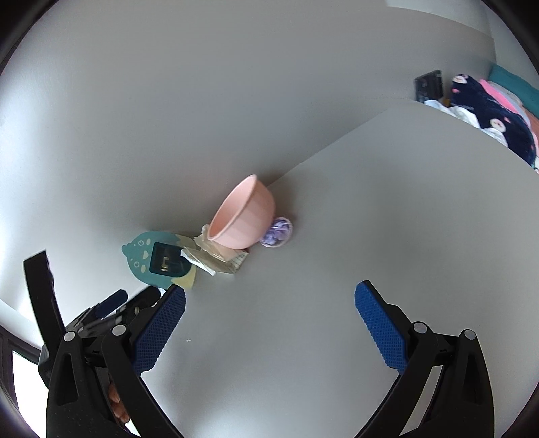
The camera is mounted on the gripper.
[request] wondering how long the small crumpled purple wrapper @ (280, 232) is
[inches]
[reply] It measures roughly 1.5 inches.
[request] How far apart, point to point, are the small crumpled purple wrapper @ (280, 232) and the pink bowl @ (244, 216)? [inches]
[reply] Around 2.0 inches.
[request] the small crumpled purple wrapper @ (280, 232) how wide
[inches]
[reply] I'd estimate 1.0 inches.
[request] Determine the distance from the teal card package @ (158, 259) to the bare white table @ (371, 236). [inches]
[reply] They're about 10.3 inches apart.
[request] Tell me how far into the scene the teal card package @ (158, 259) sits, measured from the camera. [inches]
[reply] It's about 9.7 inches away.
